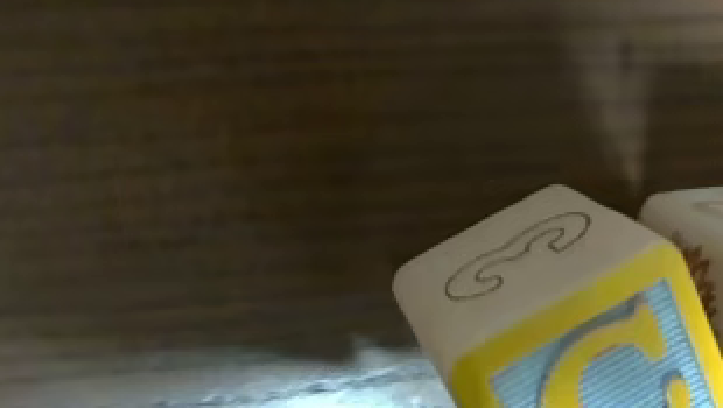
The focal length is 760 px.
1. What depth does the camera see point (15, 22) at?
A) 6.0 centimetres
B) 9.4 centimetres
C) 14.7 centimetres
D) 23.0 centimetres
B) 9.4 centimetres
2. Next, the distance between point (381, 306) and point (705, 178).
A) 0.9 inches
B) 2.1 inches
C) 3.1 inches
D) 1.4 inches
B) 2.1 inches
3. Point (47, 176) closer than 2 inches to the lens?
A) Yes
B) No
B) No
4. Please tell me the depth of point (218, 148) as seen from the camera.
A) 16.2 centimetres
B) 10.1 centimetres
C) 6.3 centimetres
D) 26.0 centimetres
B) 10.1 centimetres
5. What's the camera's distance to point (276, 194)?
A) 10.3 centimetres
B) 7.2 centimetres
A) 10.3 centimetres
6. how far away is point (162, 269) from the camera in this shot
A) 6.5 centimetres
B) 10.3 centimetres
B) 10.3 centimetres
